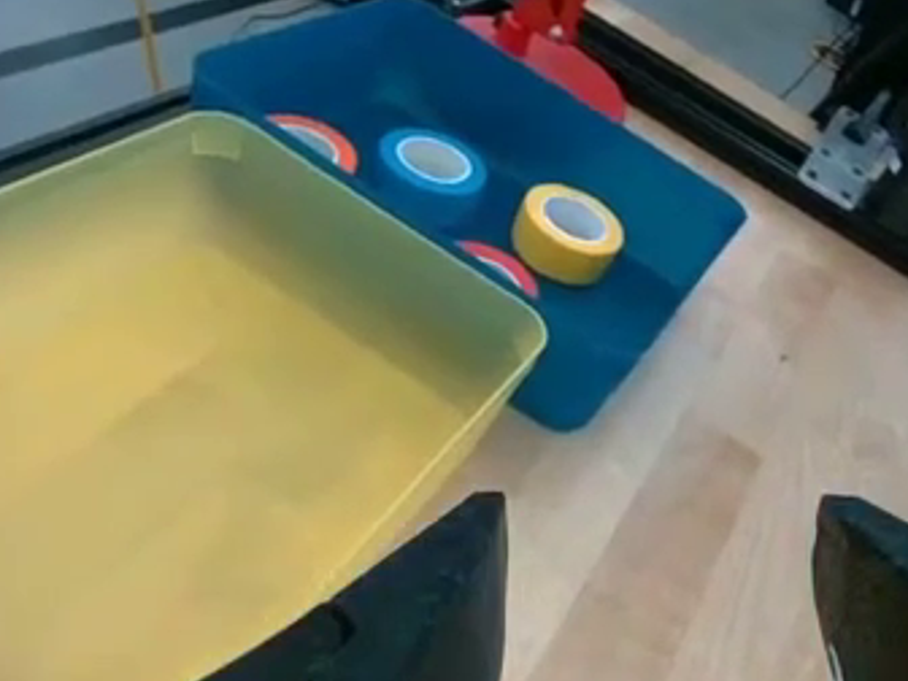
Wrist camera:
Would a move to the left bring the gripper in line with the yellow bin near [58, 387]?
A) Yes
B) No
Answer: A
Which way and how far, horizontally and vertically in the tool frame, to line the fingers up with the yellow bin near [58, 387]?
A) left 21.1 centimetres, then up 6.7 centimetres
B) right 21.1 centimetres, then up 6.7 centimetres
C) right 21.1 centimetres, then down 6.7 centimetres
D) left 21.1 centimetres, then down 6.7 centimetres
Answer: D
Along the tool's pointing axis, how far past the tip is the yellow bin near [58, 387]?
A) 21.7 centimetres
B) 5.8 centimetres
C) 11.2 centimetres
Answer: A
